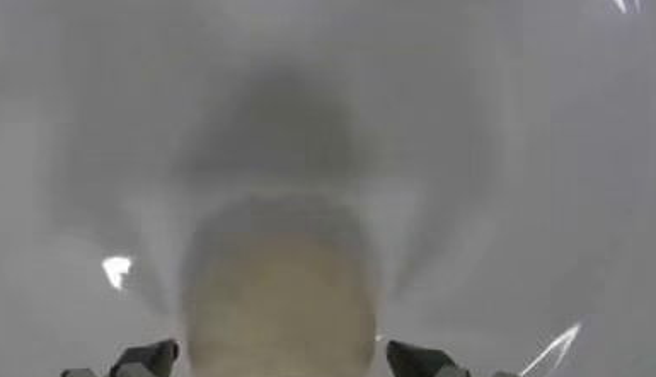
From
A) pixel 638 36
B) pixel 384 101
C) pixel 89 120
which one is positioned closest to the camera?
pixel 89 120

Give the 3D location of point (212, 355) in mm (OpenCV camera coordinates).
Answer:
(-53, 76, 247)

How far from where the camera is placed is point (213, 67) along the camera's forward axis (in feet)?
0.775

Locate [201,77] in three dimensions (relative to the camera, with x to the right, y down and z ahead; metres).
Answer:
(-0.054, -0.047, 0.236)

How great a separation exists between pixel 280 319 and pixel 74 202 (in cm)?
10.4

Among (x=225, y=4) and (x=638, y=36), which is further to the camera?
(x=638, y=36)

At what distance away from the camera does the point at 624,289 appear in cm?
29.3

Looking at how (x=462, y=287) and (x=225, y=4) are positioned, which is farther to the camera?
(x=462, y=287)

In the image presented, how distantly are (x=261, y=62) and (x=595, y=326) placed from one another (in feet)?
0.682

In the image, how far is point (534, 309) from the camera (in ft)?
0.922

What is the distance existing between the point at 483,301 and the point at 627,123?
0.107 metres

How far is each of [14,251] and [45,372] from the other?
0.181 feet

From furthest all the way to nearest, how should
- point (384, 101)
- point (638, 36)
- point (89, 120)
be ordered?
1. point (638, 36)
2. point (384, 101)
3. point (89, 120)

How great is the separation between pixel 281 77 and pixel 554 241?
0.496ft

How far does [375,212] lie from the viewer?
0.845ft

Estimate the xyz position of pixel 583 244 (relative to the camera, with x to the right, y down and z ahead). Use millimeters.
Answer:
(121, 28, 284)

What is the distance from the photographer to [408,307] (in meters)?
0.266

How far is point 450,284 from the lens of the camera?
0.886 ft

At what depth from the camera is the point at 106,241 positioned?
0.758ft

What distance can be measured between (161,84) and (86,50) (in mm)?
33

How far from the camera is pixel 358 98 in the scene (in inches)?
9.92

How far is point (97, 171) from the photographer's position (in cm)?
22.8
